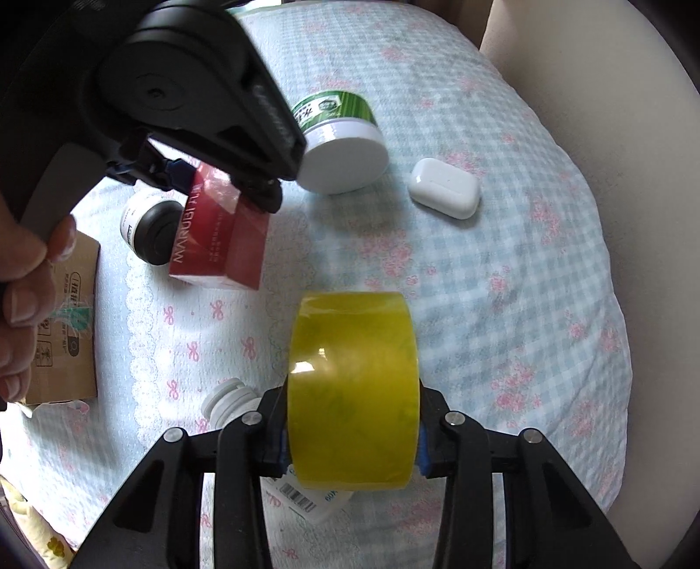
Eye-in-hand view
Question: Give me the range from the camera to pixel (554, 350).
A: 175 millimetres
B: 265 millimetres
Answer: A: 175 millimetres

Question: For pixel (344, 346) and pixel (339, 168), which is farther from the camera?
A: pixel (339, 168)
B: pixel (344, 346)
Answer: A: pixel (339, 168)

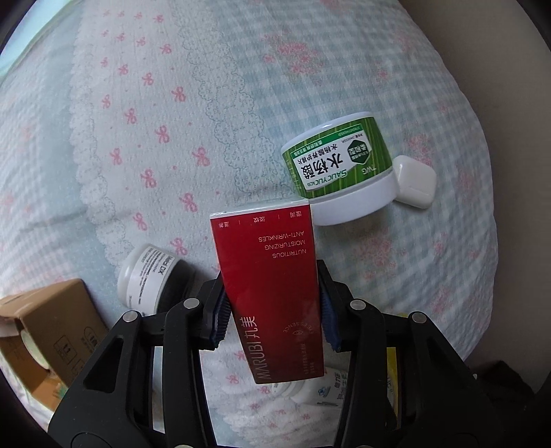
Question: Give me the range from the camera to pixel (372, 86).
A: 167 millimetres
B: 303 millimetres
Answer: A: 167 millimetres

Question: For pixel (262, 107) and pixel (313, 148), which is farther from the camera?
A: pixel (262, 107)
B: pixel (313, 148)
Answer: A: pixel (262, 107)

